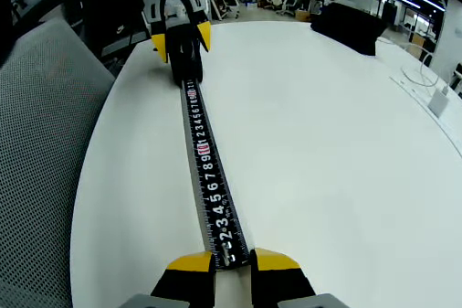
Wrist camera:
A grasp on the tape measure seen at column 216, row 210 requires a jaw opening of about 0.026 m.
